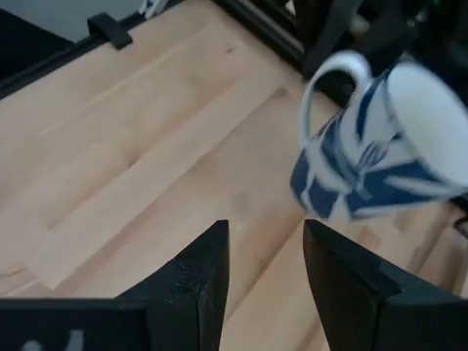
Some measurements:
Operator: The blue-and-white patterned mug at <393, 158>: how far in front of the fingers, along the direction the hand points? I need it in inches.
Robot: The blue-and-white patterned mug at <393, 158> lies ahead of the gripper tips, along the gripper axis, by 2.6 in.
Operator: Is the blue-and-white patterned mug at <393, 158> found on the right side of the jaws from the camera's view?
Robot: yep
